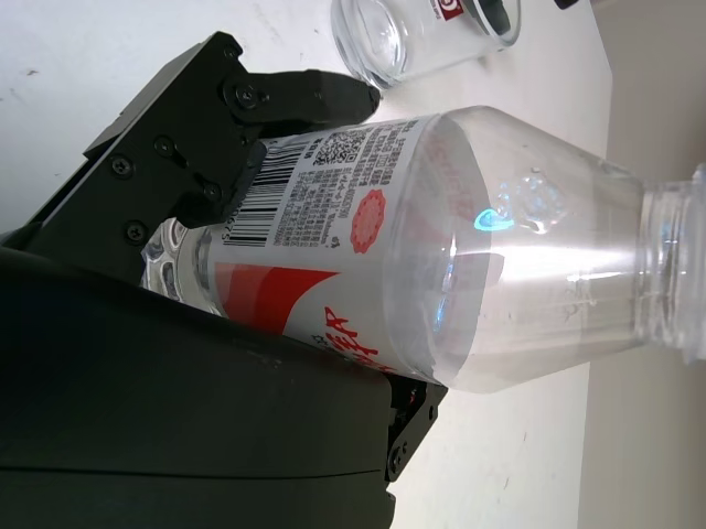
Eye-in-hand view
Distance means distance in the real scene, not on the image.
The distance from the spot at <370, 40> to the spot at <178, 416> is 23.9 centimetres.
By my estimate, the spot at <164, 410> is 5.4 centimetres from the camera.
By my estimate, the spot at <392, 110> is 27.8 centimetres from the camera.
Relative to the camera, the spot at <182, 431> sits at a depth of 5.6 centimetres.
The distance between the camera and the spot at <178, 416> comes out to 5.6 centimetres.
Given the spot at <519, 103> and the spot at <171, 363>, the farther one from the lens is the spot at <519, 103>.
A string stretched from the spot at <182, 431> to the spot at <519, 103> would measure 47.6 centimetres.
As the crow flies, the spot at <392, 110> to the spot at <164, 410> is 25.7 centimetres.
